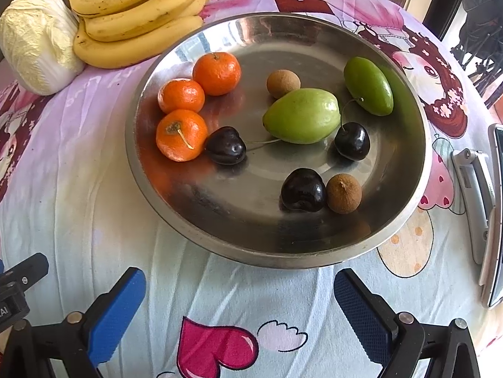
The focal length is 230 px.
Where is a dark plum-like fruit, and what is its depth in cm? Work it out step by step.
Location: (304, 189)
Edges: (303, 168), (303, 210)
Size in pixels = 210 − 168 = 42 px
Actual size ≈ 2.7 cm
Depth = focal length × actual size ÷ size in pixels = 230 × 2.7 ÷ 42 = 14.8 cm
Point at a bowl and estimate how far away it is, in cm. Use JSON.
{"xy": [230, 211], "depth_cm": 15.5}
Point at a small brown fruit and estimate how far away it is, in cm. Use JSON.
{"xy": [343, 189], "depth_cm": 13.4}
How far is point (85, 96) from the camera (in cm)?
21.4
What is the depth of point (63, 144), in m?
0.197
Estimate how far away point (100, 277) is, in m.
0.148
